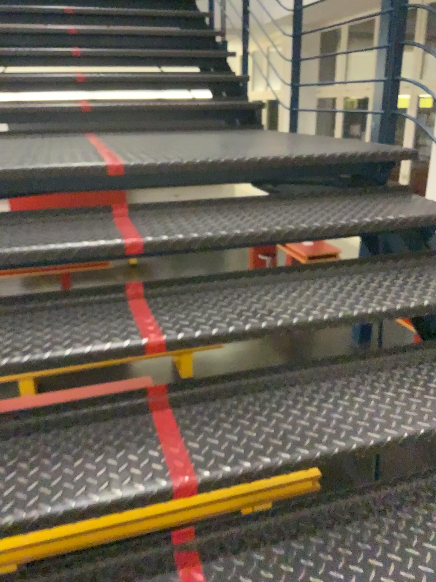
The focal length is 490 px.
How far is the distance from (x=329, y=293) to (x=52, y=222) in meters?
0.88

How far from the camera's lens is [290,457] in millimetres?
1042

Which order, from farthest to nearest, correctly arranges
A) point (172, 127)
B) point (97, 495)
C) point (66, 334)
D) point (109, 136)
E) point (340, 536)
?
point (172, 127) → point (109, 136) → point (66, 334) → point (340, 536) → point (97, 495)

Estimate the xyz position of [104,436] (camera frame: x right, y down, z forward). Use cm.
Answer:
(-25, 34, 110)

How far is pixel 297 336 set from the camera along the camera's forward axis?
1.33 meters

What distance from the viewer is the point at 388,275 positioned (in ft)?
5.12

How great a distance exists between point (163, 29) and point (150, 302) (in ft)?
10.1

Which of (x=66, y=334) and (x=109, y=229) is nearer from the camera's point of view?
(x=66, y=334)

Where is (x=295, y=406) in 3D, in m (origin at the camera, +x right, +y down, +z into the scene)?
(0.19, 0.30, 1.20)

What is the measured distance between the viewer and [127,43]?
3.61 metres

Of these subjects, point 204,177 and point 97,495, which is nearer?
point 97,495

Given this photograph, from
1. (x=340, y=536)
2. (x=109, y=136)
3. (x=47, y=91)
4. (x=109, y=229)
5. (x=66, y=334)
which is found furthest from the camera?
(x=47, y=91)

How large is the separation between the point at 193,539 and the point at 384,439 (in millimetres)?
476

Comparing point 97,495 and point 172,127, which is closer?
point 97,495

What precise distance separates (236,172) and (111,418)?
40.6 inches

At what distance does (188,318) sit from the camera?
4.22ft

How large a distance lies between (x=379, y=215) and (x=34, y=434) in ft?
3.99

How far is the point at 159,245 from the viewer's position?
1402 mm

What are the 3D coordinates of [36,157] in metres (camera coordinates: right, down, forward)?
(-0.76, -0.54, 2.06)

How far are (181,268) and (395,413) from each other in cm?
75

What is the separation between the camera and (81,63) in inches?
135

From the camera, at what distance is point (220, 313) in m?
1.32

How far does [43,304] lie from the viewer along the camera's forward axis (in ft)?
4.51
